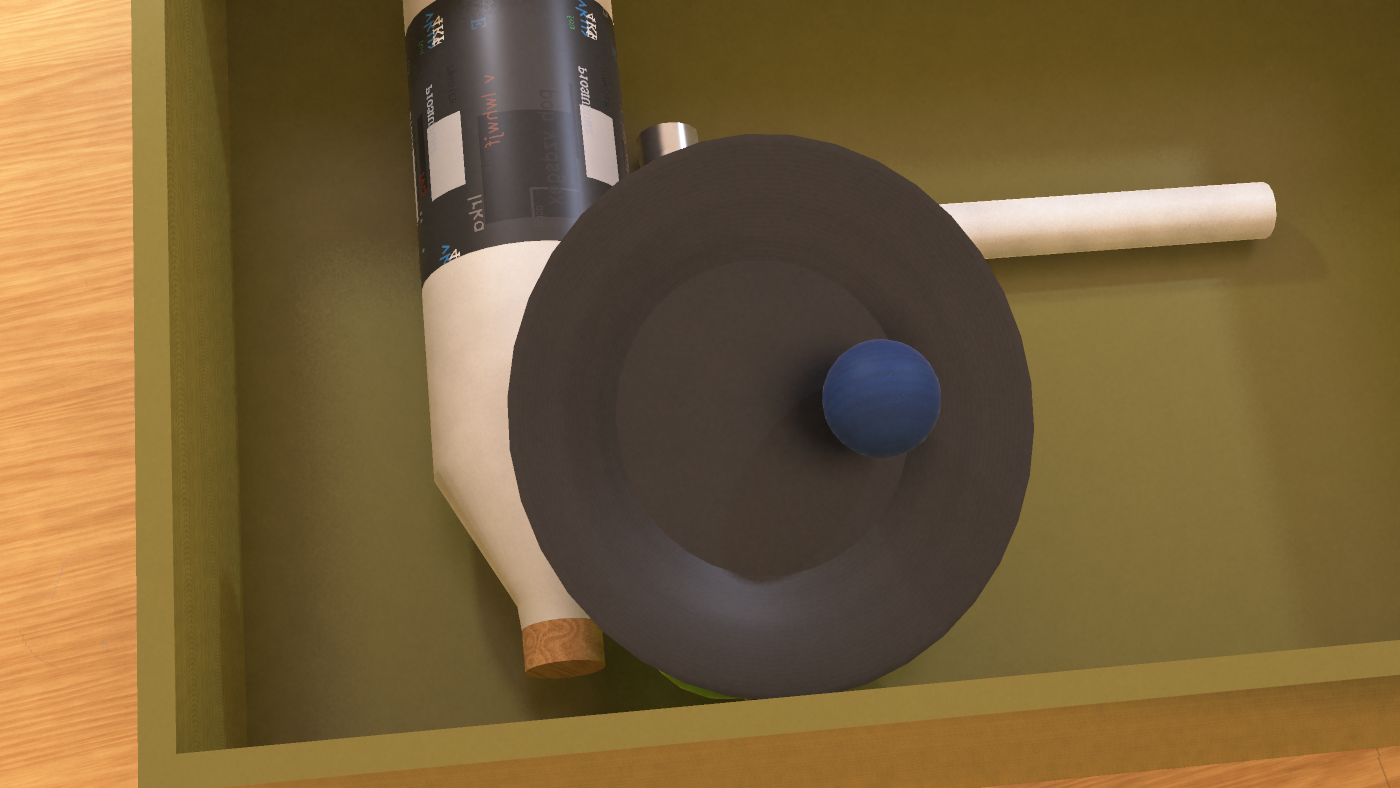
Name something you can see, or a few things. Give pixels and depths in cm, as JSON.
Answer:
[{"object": "plate", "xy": [732, 434], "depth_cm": 68.4}, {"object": "bottle", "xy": [488, 243], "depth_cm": 72.0}]

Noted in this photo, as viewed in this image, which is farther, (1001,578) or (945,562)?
(1001,578)

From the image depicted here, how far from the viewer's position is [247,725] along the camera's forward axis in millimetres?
732

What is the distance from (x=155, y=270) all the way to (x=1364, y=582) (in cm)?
50.5

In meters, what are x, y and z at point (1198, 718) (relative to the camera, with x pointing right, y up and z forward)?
(0.170, -0.111, 0.646)

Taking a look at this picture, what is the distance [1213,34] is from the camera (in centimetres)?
88.4

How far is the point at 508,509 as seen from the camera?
0.70 m

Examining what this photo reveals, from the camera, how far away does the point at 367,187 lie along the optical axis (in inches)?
32.17

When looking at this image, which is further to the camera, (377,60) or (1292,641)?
(377,60)

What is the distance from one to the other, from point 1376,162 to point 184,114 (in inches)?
20.87

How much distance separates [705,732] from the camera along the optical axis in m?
0.58

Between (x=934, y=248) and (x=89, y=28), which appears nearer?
(x=934, y=248)

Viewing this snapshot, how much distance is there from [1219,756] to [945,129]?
29.9 cm

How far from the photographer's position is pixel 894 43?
86.7 centimetres

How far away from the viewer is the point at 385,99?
32.79 inches

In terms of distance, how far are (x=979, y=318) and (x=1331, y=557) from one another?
0.21 m

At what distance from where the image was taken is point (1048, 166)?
0.85 m

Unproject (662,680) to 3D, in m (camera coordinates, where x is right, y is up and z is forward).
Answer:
(-0.015, -0.114, 0.753)
